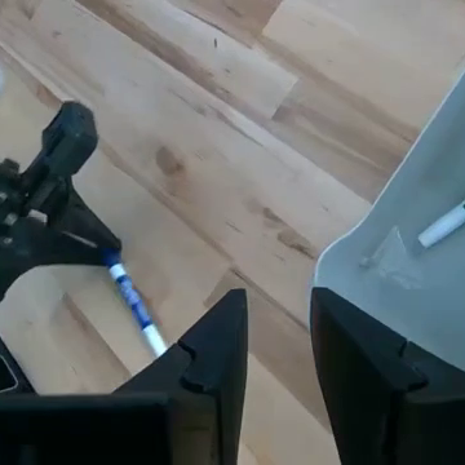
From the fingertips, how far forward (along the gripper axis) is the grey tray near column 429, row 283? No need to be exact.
12 cm.
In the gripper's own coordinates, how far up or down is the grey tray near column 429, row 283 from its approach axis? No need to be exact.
Down: 6 cm.
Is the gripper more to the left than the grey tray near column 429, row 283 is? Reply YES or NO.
YES.
